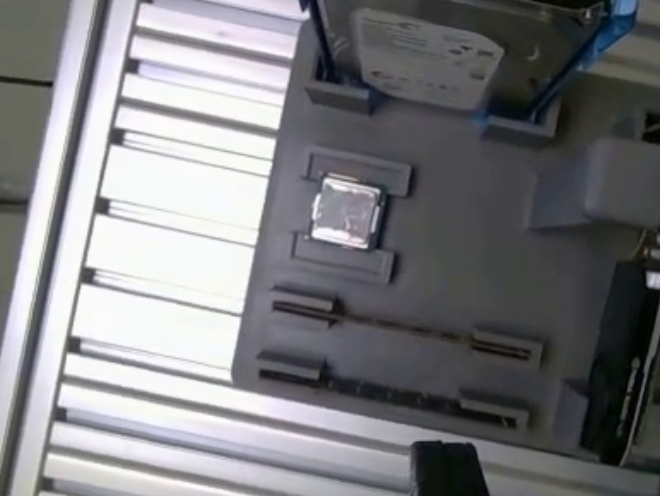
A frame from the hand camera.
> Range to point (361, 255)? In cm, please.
35.9 cm
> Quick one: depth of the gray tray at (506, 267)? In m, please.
0.361 m
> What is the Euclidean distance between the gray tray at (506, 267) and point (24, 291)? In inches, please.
10.5 in
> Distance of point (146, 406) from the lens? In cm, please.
38.5 cm
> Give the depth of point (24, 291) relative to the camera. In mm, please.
389 mm
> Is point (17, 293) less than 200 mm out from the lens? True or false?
false
